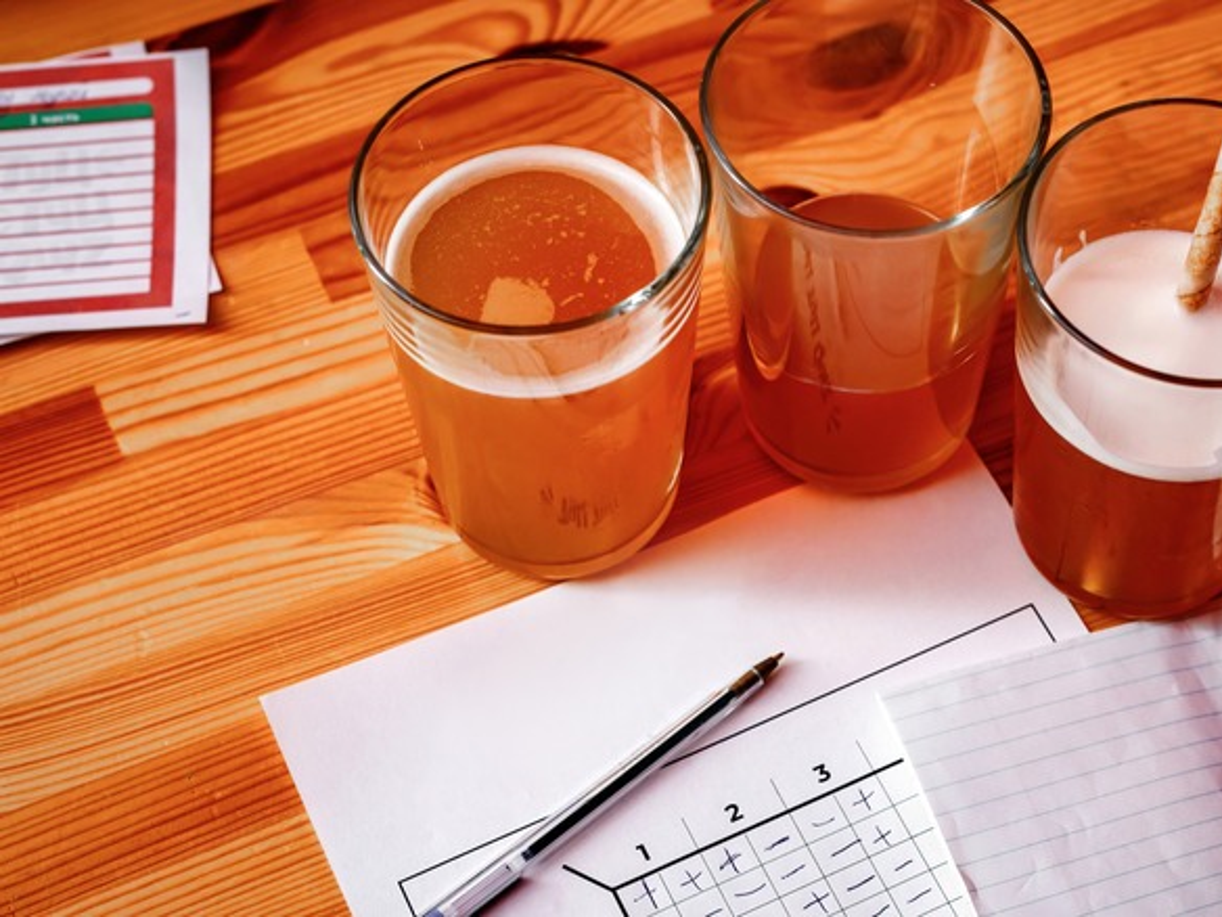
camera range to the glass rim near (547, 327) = 571 mm
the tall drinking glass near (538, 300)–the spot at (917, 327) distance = 93 mm
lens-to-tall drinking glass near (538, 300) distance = 604 mm
